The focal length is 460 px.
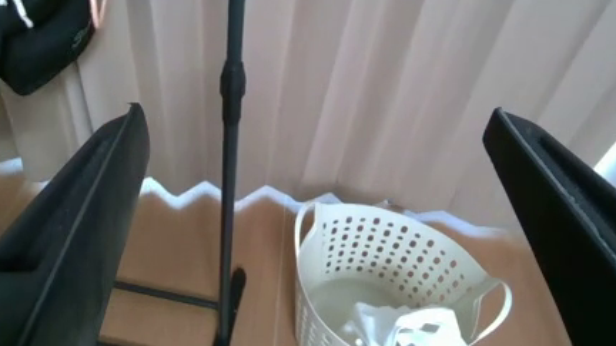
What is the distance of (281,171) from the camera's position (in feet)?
5.017

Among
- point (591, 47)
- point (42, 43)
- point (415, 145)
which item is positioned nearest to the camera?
point (42, 43)

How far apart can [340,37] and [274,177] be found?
590mm

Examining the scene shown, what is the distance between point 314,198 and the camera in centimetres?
160.0

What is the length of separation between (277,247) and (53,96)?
32.27 inches

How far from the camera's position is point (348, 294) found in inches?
53.32

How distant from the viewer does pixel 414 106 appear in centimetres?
127.7

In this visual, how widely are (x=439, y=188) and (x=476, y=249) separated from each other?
0.271 meters

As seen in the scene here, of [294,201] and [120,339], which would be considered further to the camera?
[294,201]

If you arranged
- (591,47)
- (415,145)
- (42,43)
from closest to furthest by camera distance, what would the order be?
(42,43) → (591,47) → (415,145)

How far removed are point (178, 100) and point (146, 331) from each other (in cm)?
63.7

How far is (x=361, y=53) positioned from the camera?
1156mm

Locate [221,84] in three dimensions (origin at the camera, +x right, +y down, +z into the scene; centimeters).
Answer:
(-11.5, -11.8, 60.4)

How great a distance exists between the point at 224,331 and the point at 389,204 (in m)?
0.716

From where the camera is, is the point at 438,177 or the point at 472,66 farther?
the point at 438,177

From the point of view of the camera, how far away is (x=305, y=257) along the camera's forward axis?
1162 mm

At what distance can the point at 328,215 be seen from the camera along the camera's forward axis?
118.1 cm

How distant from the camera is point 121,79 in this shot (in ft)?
4.093

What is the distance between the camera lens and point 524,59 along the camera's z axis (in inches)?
44.79

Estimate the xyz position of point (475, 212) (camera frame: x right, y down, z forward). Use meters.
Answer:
(0.573, 0.136, 1.615)

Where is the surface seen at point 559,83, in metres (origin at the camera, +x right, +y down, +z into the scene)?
(0.641, -0.230, 1.188)

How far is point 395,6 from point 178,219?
0.938 metres

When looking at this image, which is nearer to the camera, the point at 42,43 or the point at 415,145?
the point at 42,43
